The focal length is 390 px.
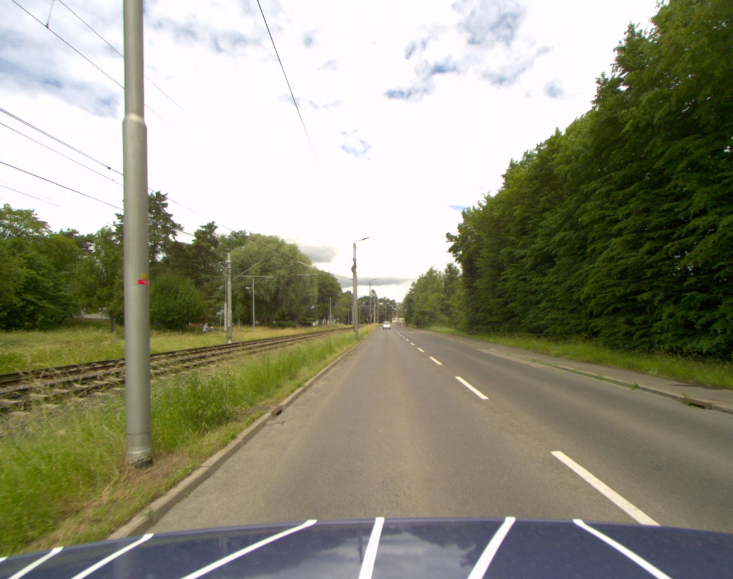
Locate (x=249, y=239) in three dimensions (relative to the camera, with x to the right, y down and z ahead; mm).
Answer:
(-20918, -8812, 71938)

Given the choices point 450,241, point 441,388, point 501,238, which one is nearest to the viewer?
point 441,388

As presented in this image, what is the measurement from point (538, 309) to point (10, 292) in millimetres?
30736

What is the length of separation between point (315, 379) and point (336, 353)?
355 inches

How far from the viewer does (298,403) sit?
8.06 meters

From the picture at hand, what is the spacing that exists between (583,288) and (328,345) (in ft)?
40.0

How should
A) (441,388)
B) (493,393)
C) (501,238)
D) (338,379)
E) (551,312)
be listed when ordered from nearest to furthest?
(493,393), (441,388), (338,379), (551,312), (501,238)

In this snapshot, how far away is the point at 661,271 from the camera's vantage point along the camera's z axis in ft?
40.7

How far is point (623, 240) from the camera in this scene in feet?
48.6

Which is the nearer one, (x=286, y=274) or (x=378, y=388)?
(x=378, y=388)

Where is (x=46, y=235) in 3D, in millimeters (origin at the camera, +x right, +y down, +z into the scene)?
(-33837, -5520, 43124)

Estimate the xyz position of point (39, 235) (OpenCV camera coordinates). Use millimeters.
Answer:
(-36054, -5816, 44882)

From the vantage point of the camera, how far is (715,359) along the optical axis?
36.0 ft

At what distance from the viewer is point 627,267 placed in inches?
535

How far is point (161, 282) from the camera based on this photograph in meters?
42.8

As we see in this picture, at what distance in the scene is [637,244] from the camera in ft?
44.1

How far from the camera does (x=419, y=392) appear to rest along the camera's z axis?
8.74 metres

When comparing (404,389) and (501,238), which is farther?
(501,238)

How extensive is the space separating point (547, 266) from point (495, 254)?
421 centimetres

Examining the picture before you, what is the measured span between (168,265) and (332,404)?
45.9 metres

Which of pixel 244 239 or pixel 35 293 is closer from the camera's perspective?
pixel 35 293

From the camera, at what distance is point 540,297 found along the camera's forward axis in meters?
22.7

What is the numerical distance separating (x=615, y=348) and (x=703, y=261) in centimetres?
599
